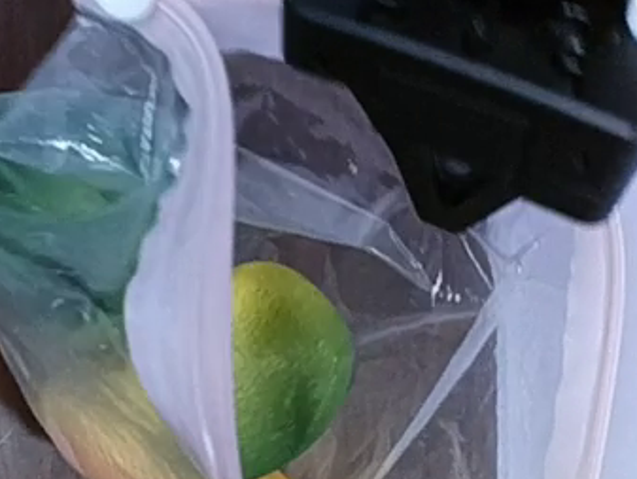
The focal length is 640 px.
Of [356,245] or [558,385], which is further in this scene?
[558,385]

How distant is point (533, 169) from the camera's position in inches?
3.94

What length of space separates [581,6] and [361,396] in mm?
419

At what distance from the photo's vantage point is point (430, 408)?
533 millimetres

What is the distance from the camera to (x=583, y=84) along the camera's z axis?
0.298 feet

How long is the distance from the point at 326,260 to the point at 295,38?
37.8cm

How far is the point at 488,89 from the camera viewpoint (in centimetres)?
9.2

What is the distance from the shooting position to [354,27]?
0.09 meters

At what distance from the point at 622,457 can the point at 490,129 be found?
1.758 feet

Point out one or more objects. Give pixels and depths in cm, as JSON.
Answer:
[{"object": "zip-top bag", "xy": [388, 362], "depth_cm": 50.9}]

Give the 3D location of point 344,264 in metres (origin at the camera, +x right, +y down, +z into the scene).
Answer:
(0.020, 0.019, 0.490)

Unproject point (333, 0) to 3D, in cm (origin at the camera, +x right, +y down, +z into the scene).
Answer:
(0.3, -3.8, 9.8)

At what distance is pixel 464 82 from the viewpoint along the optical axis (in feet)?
0.30

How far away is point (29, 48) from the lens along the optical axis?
362 millimetres

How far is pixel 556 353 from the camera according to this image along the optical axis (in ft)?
1.92

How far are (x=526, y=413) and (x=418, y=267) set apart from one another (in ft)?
0.64
